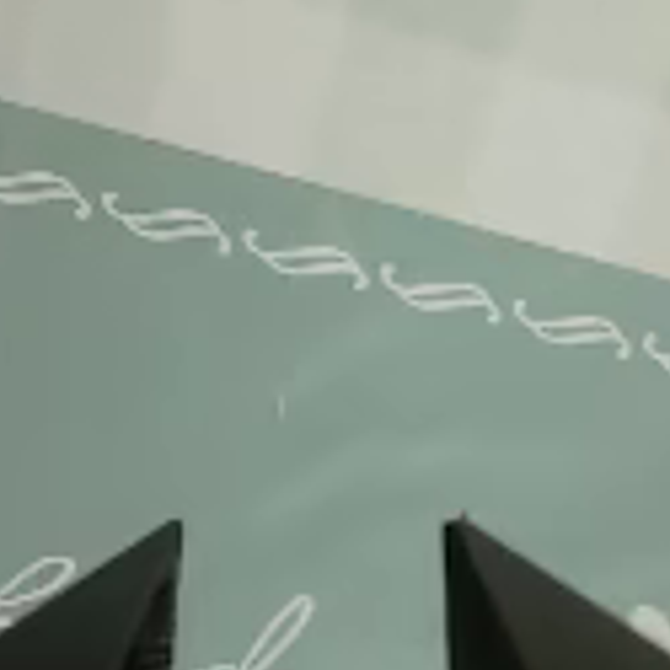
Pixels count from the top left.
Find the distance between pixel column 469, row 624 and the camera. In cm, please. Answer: 18cm from the camera.
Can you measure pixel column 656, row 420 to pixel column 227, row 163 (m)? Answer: About 0.13m apart.
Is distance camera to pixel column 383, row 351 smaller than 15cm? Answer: no
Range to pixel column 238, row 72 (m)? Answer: Maybe 0.29m.
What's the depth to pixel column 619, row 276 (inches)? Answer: It's about 12in away.
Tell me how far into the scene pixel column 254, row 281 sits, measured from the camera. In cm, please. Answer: I'd estimate 31cm.
